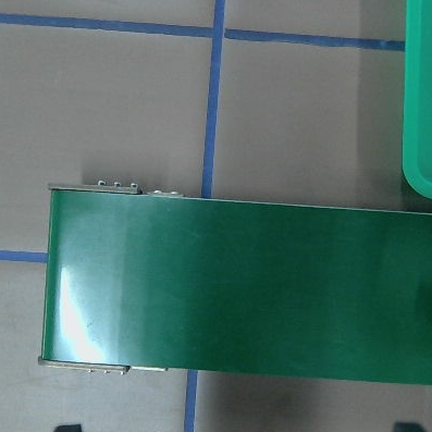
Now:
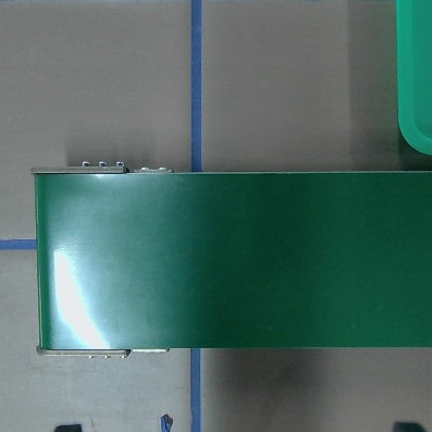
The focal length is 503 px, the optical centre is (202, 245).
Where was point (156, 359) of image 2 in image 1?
[153, 379]
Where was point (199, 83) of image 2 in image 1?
[214, 115]
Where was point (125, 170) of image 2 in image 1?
[139, 191]
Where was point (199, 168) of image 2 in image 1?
[209, 195]
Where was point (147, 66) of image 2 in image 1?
[166, 97]
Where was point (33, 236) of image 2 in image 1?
[44, 249]
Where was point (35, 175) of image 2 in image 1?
[51, 191]
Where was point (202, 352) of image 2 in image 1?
[199, 374]
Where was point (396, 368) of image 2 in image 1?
[389, 405]
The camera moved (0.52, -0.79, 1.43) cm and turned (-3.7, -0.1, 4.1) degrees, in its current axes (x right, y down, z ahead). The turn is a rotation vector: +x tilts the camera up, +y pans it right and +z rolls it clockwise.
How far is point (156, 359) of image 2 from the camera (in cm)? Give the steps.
In image 1: (153, 379)
Lens distortion: small
Corrected for the turn = (153, 379) rotated by (3.7, 0.1, -4.1) degrees = (163, 348)
Disparity in y = 348 − 359 = -11 px
Pixels from centre = 348 − 245 = 103 px
Depth = (focal length × move down − pixels from centre × move ahead) / disparity = (503 × (-0.79) − 103 × 1.43) / (-11) = (-397.37 − 147.29) / (-11) = -544.66 / (-11) = 49.5 cm
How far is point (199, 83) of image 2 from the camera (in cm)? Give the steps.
In image 1: (214, 115)
Lens distortion: small
Corrected for the turn = (214, 115) rotated by (3.7, 0.1, -4.1) degrees = (204, 79)
Disparity in x = 204 − 199 = 5 px, too small to triangulate
Estimated depth ≈ 48.4 cm
